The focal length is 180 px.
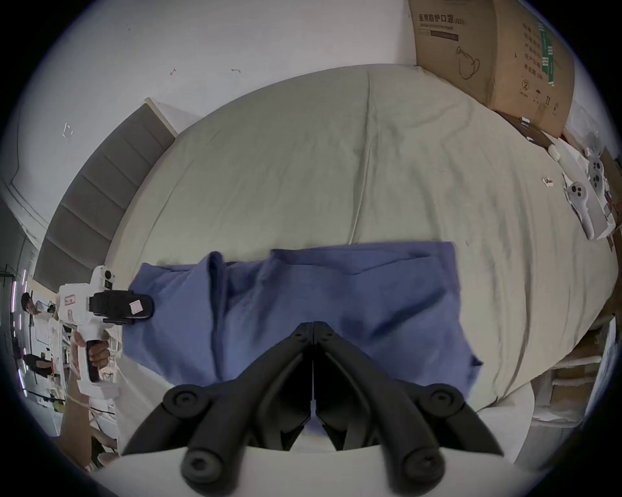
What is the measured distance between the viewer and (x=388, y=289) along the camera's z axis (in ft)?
0.49

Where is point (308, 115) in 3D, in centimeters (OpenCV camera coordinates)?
(-0.5, -31.1, 35.4)

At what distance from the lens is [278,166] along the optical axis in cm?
28.4

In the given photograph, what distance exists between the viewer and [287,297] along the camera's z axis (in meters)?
0.17

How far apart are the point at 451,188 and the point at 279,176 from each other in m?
0.25

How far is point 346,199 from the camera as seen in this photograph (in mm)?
215

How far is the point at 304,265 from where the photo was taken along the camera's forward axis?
0.594 feet

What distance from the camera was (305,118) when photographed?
34.8cm

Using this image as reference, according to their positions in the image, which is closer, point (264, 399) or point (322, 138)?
point (264, 399)

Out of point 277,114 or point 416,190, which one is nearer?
point 416,190

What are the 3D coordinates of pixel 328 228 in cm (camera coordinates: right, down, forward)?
(1.9, -2.3, 20.4)

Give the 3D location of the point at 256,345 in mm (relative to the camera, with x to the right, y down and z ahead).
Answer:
(-50, 88, 149)

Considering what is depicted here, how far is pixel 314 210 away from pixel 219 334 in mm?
176

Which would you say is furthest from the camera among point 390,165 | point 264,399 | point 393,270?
point 390,165

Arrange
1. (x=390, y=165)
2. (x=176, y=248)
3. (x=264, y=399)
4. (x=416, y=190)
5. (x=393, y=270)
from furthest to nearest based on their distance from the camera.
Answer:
(x=176, y=248), (x=390, y=165), (x=416, y=190), (x=393, y=270), (x=264, y=399)

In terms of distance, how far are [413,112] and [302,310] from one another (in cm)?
42.3

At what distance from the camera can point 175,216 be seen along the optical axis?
0.32m

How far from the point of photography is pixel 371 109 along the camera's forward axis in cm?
30.6

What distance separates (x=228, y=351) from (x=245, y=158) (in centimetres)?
34.5

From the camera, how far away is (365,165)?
0.764 ft

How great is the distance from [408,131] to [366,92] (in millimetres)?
248

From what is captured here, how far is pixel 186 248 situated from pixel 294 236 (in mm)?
197
